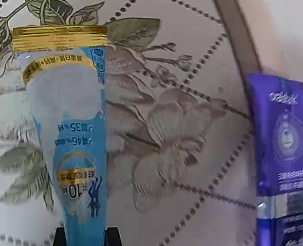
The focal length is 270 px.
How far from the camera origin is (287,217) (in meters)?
0.160

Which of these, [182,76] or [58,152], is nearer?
[58,152]

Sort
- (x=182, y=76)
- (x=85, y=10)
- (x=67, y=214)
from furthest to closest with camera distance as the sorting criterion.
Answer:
1. (x=182, y=76)
2. (x=85, y=10)
3. (x=67, y=214)

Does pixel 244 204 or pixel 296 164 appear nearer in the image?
pixel 296 164

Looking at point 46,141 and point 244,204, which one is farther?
point 244,204

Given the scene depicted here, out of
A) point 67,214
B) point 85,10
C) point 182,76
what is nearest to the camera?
point 67,214

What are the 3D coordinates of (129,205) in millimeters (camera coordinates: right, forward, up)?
(-13, 161, -52)

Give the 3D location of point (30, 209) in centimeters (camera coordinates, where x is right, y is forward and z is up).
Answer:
(-7.0, 13.9, -5.1)

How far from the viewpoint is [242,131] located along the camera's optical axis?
7.69 inches

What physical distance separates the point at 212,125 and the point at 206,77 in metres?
0.033

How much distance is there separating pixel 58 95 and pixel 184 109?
9.7 centimetres

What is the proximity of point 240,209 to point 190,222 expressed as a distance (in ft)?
0.154

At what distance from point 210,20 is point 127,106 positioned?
9.8 cm

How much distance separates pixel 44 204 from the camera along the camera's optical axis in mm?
142

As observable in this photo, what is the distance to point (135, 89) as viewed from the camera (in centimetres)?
16.6

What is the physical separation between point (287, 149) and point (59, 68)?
15.2cm

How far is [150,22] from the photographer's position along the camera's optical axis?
0.570ft

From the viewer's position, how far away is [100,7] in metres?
0.162

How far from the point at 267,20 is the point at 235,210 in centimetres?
16.7

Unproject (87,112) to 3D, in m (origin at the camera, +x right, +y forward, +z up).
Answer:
(-0.025, 0.104, 0.004)

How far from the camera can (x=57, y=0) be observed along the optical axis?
15.2 centimetres

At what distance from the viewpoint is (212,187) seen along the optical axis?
0.184m

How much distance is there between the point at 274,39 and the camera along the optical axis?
0.217 metres
